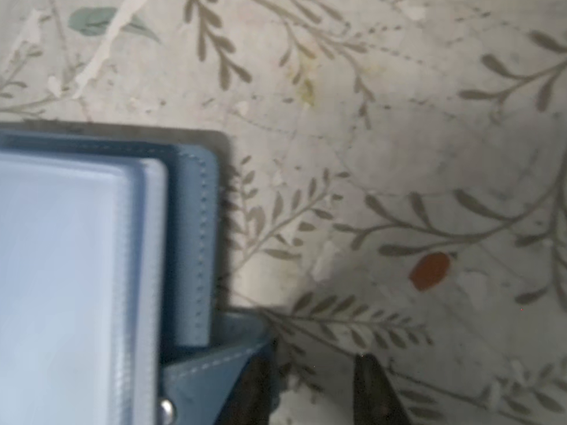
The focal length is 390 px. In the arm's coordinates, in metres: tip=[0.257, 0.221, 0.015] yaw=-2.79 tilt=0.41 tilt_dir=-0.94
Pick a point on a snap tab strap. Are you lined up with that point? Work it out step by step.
Snap tab strap: at (211, 373)
Where the gripper would land: (322, 364)
Gap right in the image ≈ -0.026 m
Gap up in the image ≈ 0.003 m
Image right, in the arm's axes = (cos(yaw), sin(yaw)) = (cos(-2.79), sin(-2.79)) = (-0.939, -0.344)
Image up, in the arm's axes = (-sin(yaw), cos(yaw)) = (0.344, -0.939)
Move = gap right × image right + gap up × image up = -0.026 × (-0.939, -0.344) + 0.003 × (0.344, -0.939) = (0.025, 0.006) m
Goal = tip + move = (0.257, 0.221) + (0.025, 0.006) = (0.282, 0.227) m
Length of the move = √(0.025² + 0.006²) = 0.026 m
Lined up (within 0.02 m)? 0.026 ≥ 0.02, so no
